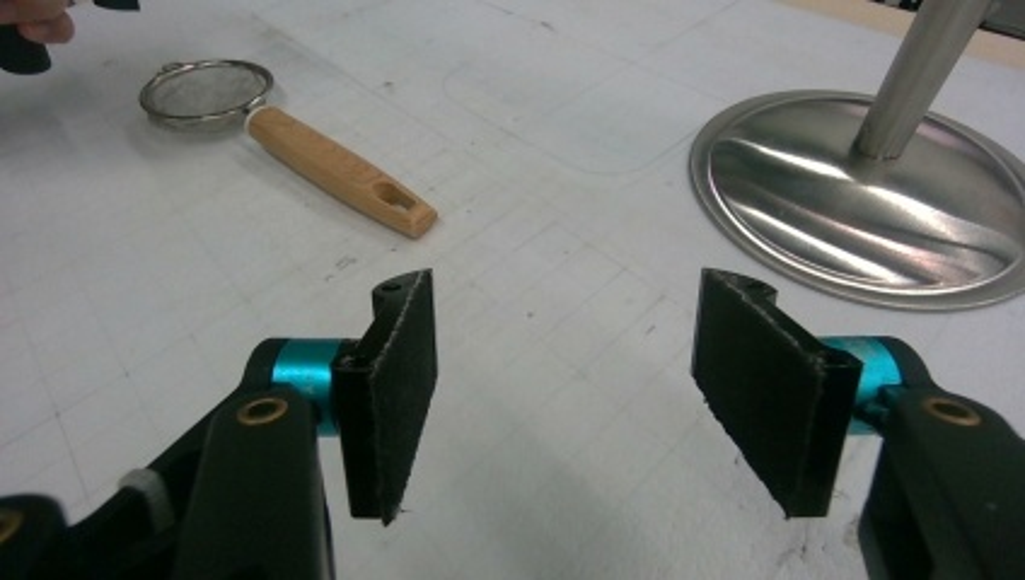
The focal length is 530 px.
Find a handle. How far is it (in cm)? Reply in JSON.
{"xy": [344, 175], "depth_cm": 23.7}
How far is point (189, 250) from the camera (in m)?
0.236
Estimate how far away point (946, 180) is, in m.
0.218
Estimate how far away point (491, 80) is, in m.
0.313
